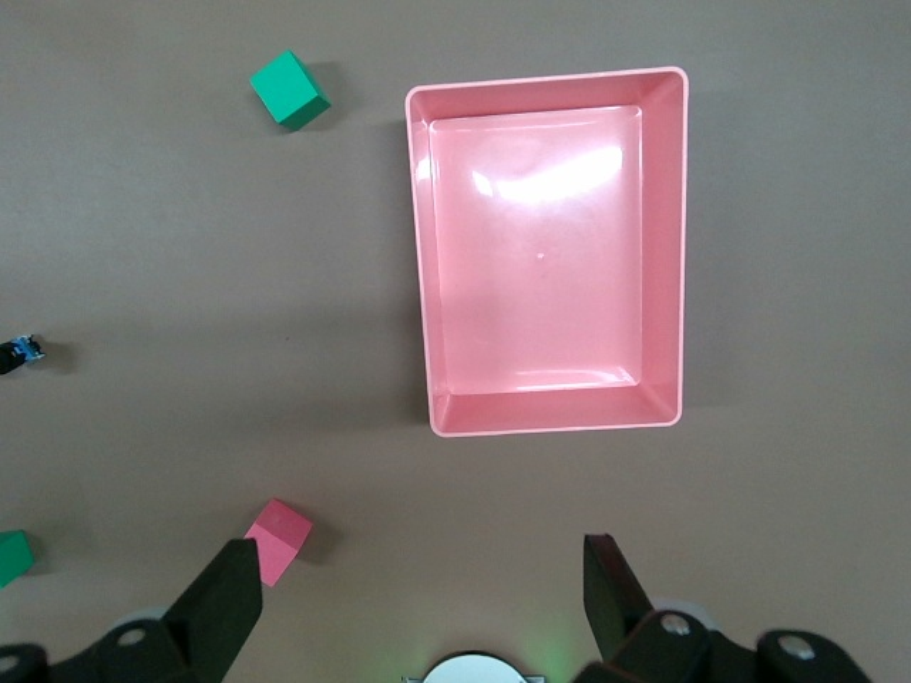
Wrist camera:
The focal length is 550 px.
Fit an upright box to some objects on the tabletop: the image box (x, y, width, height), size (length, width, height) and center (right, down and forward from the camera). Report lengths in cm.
- green block: [251, 50, 79, 81]; [5.4, 5.3, 5.0]; [-15.9, -24.6, 54.5] cm
- pink plastic bin: [406, 67, 282, 370]; [32.7, 24.8, 8.2]; [8.9, -8.1, 55.4] cm

